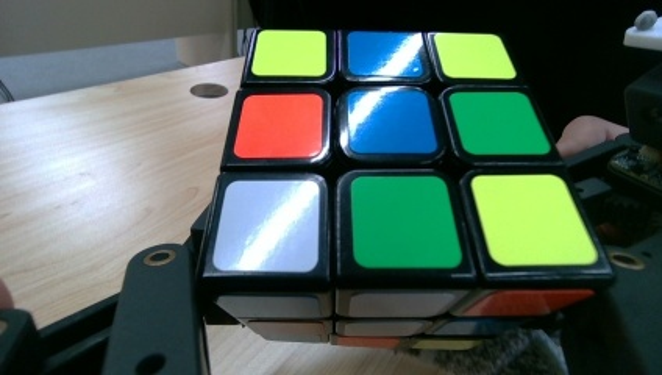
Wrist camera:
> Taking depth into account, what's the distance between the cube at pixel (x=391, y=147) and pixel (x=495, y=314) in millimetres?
42 mm.
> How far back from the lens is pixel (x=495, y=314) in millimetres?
72 mm.
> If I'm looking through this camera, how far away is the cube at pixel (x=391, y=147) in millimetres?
73 mm.
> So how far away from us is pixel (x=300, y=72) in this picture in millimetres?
83 mm.
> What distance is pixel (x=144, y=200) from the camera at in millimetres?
276 mm.
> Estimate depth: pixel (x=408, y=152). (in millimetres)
72 mm.
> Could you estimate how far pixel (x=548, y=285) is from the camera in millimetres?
59 mm.
